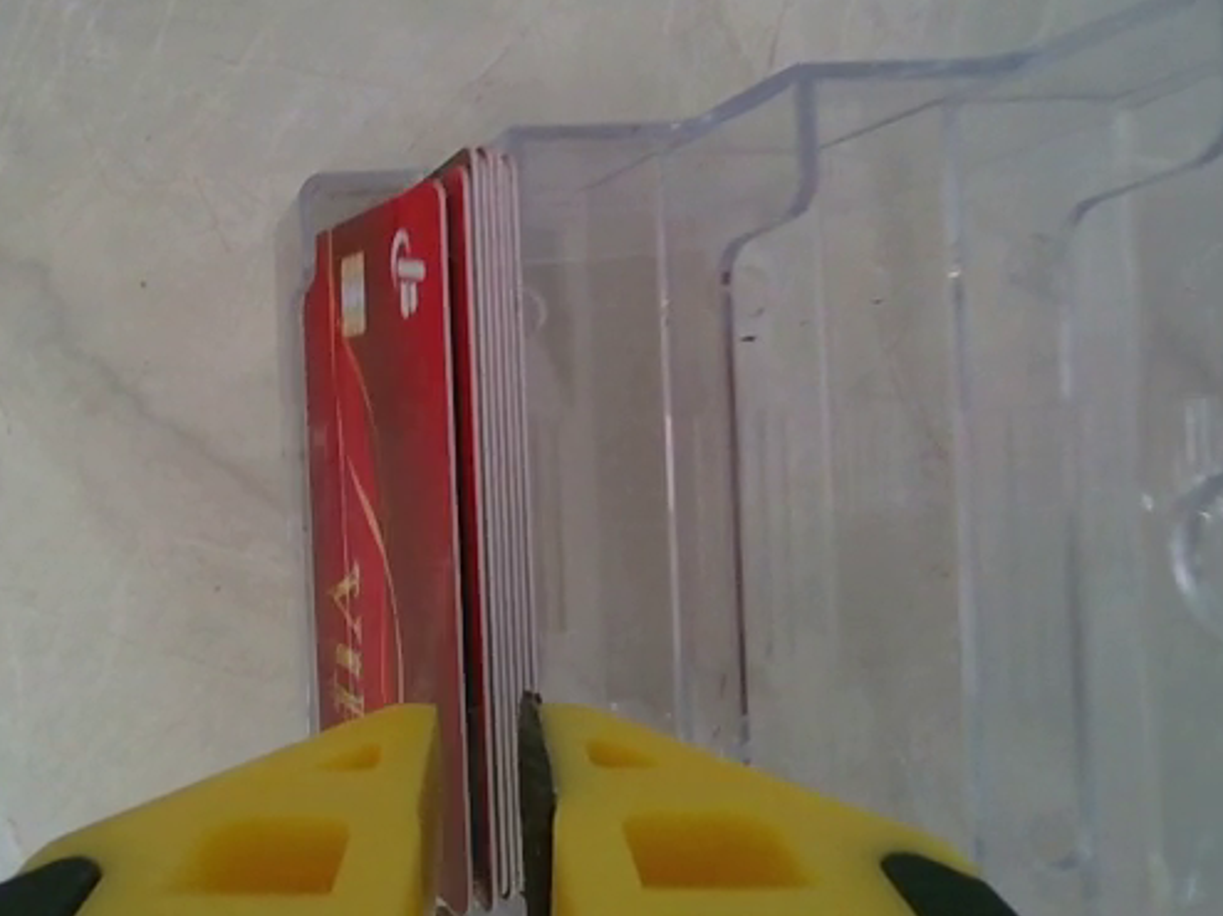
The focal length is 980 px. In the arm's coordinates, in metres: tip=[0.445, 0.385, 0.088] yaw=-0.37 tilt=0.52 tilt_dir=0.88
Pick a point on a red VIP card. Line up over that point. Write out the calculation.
Red VIP card: pixel (372, 535)
Where the gripper would land: (462, 712)
Gap right in the picture: about -0.008 m
Gap up in the picture: about 0.017 m
Picture right, in the arm's axes = (cos(yaw), sin(yaw)) = (cos(-0.37), sin(-0.37)) = (0.932, -0.362)
Picture up, in the arm's axes = (-sin(yaw), cos(yaw)) = (0.362, 0.932)
Move = gap right * picture right + gap up * picture up = -0.008 * (0.932, -0.362) + 0.017 * (0.362, 0.932) = (-0.001, 0.019) m
New position = tip + move = (0.445, 0.385) + (-0.001, 0.019) = (0.444, 0.404) m
Distance to move = sqrt((-0.001)^2 + 0.019^2) = 0.019 m
Lined up already (within 0.02 m)? 0.019 < 0.02, so yes
